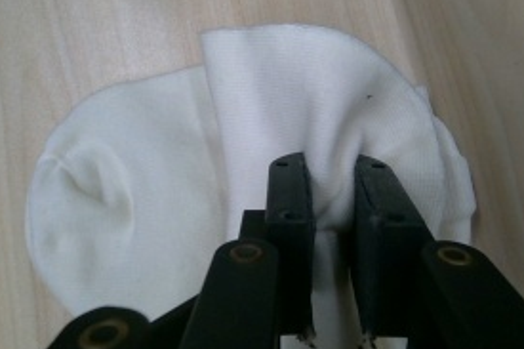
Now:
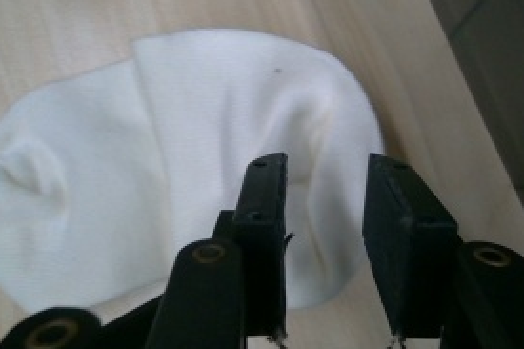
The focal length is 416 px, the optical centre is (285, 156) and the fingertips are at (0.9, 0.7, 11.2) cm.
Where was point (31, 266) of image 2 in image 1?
[93, 281]
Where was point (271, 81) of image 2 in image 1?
[356, 100]
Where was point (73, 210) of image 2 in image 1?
[138, 225]
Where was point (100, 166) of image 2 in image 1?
[169, 180]
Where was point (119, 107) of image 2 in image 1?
[191, 117]
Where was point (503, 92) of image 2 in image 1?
out of view
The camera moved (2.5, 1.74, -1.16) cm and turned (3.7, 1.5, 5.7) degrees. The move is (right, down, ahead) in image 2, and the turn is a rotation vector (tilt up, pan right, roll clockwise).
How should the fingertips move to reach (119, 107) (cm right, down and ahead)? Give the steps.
Match in image 1: (191, 117)
Lens distortion: small
With the camera's turn undone = (191, 117) rotated by (-3.7, -1.5, -5.7) degrees = (178, 154)
Shift in x = 178 - 119 = 59 px
Pixels from centre = 178 - 285 = -107 px
Depth = (focal length * move right - pixels from centre * move ahead) / shift = (416 * 2.5 - (-107) * (-1.16)) / 59 = (1040 - 124.12) / 59 = 915.88 / 59 = 15.5 cm
Right of the camera = (x - centre x) * depth / focal length = (119 - 285) * 15.5 / 416 = -6.2 cm
Down from the camera = (y - centre y) * depth / focal length = (107 - 156) * 15.5 / 416 = -1.8 cm
Offset = (right, down, depth) - fingertips = (-6.2, -1.8, 15.5) - (0.9, 0.7, 11.2) = (-7.1, -2.5, 4.3) cm
Between the fingers? no
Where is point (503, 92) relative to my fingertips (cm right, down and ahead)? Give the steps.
Match in image 1: out of view, so can't triangulate
Depth by eye ≈ 12.9 cm
Right of the camera = (x - centre x) * depth / focal length = (503 - 285) * 12.9 / 416 = 6.8 cm
Down from the camera = (y - centre y) * depth / focal length = (92 - 156) * 12.9 / 416 = -2.0 cm
Offset = (right, down, depth) - fingertips = (6.8, -2.0, 12.9) - (0.9, 0.7, 11.2) = (5.9, -2.7, 1.7) cm
Between the fingers? no
